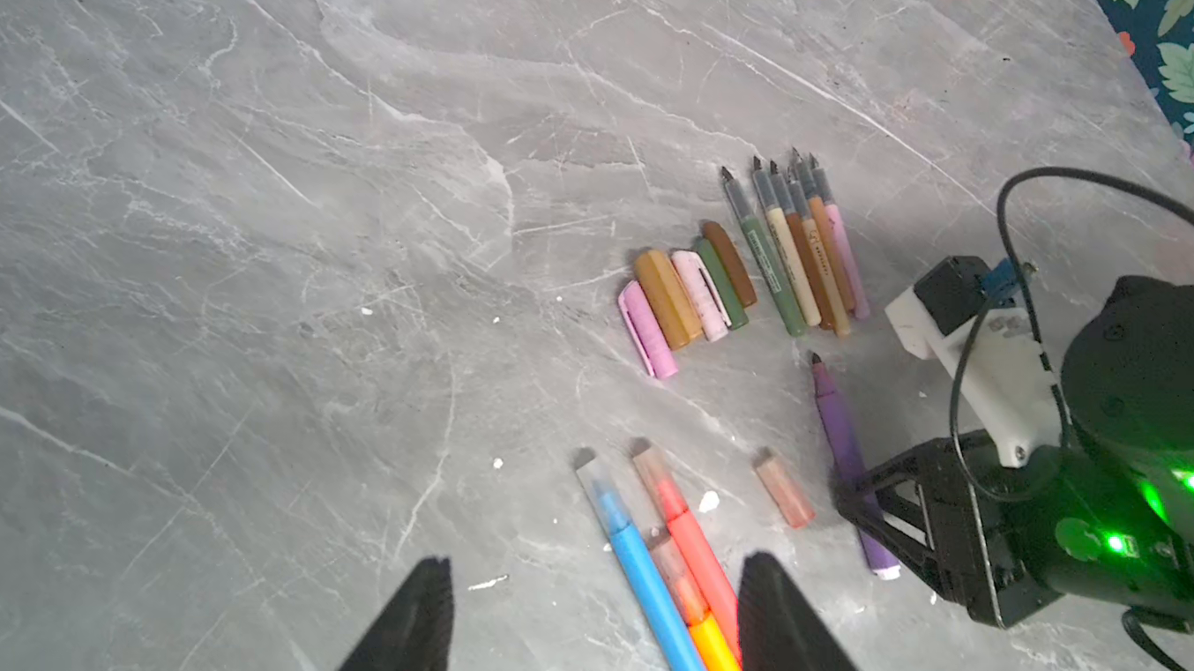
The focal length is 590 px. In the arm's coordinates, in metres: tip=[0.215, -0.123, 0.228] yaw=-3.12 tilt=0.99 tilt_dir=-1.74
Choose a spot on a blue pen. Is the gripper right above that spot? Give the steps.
Blue pen: at (667, 626)
Spot straight below the gripper: (466, 597)
Offset right in the picture ≈ 0.098 m
Offset up in the picture ≈ -0.012 m
Picture right, in the arm's axes = (cos(yaw), sin(yaw)) = (cos(-3.12), sin(-3.12)) = (-1.000, -0.022)
Picture up, in the arm's axes = (-sin(yaw), cos(yaw)) = (0.022, -1.000)
Move = offset right · picture right + offset up · picture up = 0.098 · (-1.000, -0.022) + (-0.012) · (0.022, -1.000) = (-0.098, 0.010) m
New position = tip + move = (0.215, -0.123) + (-0.098, 0.010) = (0.117, -0.113) m
Length of the move = √((-0.098)² + 0.010²) = 0.099 m
Lined up (within 0.02 m)? 0.099 ≥ 0.02, so no
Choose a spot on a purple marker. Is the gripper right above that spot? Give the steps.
Purple marker: at (832, 409)
Spot straight below the gripper: (466, 597)
Offset right in the picture ≈ 0.213 m
Offset up in the picture ≈ 0.093 m
Picture right, in the arm's axes = (cos(yaw), sin(yaw)) = (cos(-3.12), sin(-3.12)) = (-1.000, -0.022)
Picture up, in the arm's axes = (-sin(yaw), cos(yaw)) = (0.022, -1.000)
Move = offset right · picture right + offset up · picture up = 0.213 · (-1.000, -0.022) + 0.093 · (0.022, -1.000) = (-0.211, -0.098) m
New position = tip + move = (0.215, -0.123) + (-0.211, -0.098) = (0.004, -0.221) m
Length of the move = √((-0.211)² + (-0.098)²) = 0.233 m
Lined up (within 0.02 m)? 0.233 ≥ 0.02, so no
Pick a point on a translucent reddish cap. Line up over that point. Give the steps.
Translucent reddish cap: at (650, 464)
Spot straight below the gripper: (466, 597)
Offset right in the picture ≈ 0.091 m
Offset up in the picture ≈ 0.059 m
Picture right, in the arm's axes = (cos(yaw), sin(yaw)) = (cos(-3.12), sin(-3.12)) = (-1.000, -0.022)
Picture up, in the arm's axes = (-sin(yaw), cos(yaw)) = (0.022, -1.000)
Move = offset right · picture right + offset up · picture up = 0.091 · (-1.000, -0.022) + 0.059 · (0.022, -1.000) = (-0.090, -0.061) m
New position = tip + move = (0.215, -0.123) + (-0.090, -0.061) = (0.125, -0.184) m
Length of the move = √((-0.090)² + (-0.061)²) = 0.109 m
Lined up before moving (within 0.02 m)? 0.109 ≥ 0.02, so no
